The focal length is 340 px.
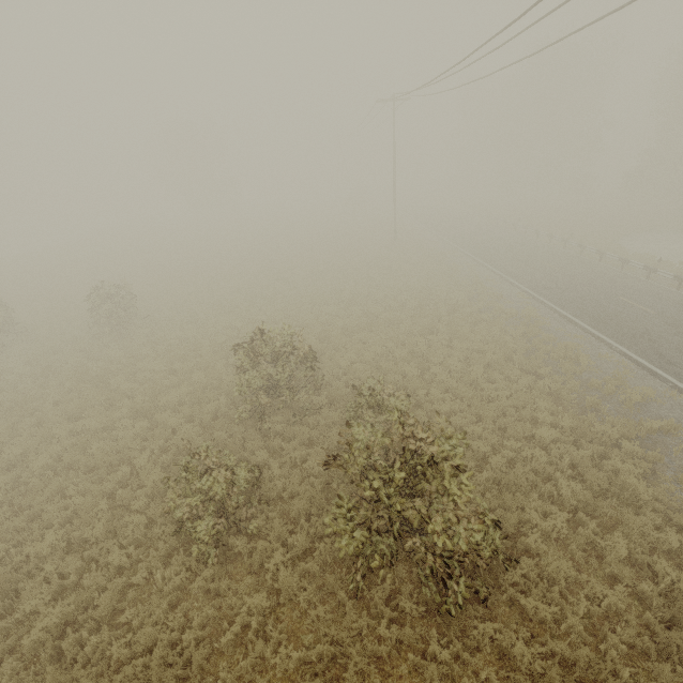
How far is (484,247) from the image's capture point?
29428 mm

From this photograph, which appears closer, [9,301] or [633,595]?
[633,595]

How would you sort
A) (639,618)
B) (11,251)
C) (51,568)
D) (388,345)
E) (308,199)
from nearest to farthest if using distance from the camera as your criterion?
1. (639,618)
2. (51,568)
3. (388,345)
4. (11,251)
5. (308,199)

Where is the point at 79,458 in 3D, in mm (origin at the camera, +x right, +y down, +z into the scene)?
(-7989, 3573, 10466)

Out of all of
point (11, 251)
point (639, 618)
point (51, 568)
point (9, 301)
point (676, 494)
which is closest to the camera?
point (639, 618)

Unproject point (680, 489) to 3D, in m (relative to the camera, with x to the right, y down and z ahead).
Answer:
(8.51, 3.72, 8.60)

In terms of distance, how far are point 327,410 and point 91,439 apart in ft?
25.2

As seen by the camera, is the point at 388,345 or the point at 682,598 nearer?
the point at 682,598

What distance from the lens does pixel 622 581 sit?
7.02 m

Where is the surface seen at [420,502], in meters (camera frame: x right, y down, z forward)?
(1.33, 2.72, 5.79)

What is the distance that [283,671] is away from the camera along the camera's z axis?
617 cm

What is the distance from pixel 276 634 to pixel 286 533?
2016 millimetres

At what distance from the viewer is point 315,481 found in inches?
375

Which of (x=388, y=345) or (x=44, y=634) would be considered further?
(x=388, y=345)

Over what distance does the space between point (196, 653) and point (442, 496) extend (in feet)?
17.1

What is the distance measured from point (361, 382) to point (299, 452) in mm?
3854

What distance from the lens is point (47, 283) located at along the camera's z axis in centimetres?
2879

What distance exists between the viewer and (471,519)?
584 centimetres

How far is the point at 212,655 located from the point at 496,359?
501 inches
